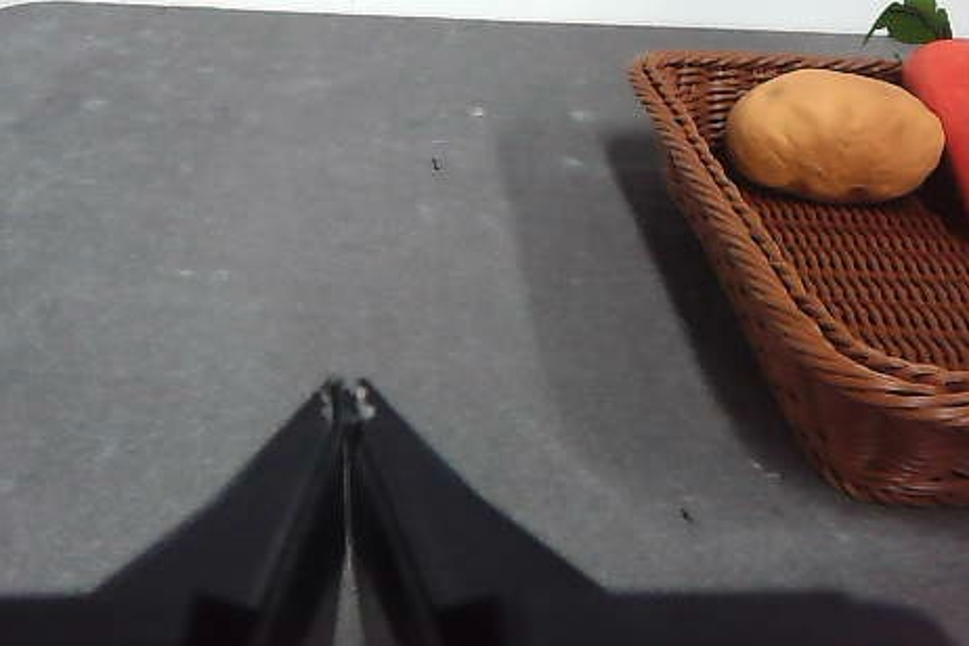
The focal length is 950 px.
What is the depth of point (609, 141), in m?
0.542
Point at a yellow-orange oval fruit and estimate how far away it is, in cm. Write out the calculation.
Pixel: (823, 135)
Opposite edges: (822, 201), (847, 73)
Size in the image = √((847 − 822)² + (201 − 73)²) = 130 px
Real size ≈ 6.0 cm
Distance = focal length × real size / size in the image = 950 × 6.0 / 130 = 43.8 cm
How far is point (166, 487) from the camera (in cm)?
29.3
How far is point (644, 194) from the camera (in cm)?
48.3
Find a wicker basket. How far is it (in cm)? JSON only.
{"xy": [869, 307], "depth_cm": 37.8}
